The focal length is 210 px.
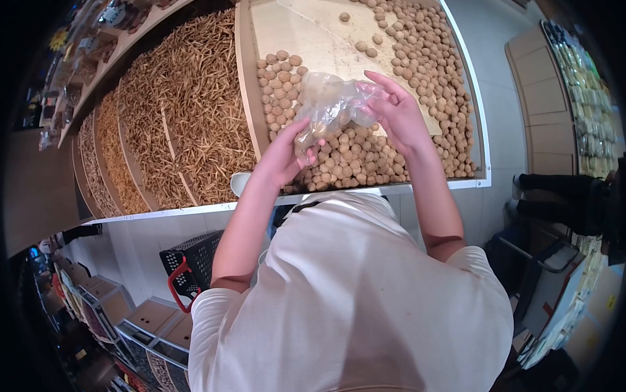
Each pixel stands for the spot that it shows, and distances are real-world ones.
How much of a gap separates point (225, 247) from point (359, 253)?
0.25 metres

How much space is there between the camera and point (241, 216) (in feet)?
1.17

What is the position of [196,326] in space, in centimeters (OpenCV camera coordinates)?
(-18.7, 20.4, 23.9)

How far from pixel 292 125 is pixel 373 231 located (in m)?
0.21

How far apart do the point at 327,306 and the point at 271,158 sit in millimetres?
243

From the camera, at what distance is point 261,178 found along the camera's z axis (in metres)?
0.35

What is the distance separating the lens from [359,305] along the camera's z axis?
0.675 feet

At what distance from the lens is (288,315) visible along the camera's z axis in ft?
0.70

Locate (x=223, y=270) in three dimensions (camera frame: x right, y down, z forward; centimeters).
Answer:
(-17.4, 14.2, 35.2)

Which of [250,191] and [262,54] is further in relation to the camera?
[262,54]

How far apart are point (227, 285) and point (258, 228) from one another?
0.13 m

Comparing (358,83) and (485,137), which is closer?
(358,83)

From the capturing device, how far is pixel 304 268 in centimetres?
28.8

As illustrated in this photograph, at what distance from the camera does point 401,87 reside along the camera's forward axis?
0.955ft

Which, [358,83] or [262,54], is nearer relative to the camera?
[358,83]

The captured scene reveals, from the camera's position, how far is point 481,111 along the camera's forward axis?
467 mm

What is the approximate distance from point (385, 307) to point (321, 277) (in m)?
0.10

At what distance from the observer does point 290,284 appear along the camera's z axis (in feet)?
0.87

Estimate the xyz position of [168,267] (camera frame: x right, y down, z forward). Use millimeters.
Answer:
(-1066, 512, 1170)

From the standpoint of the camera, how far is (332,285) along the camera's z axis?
0.25 m

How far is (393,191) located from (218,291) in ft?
1.66
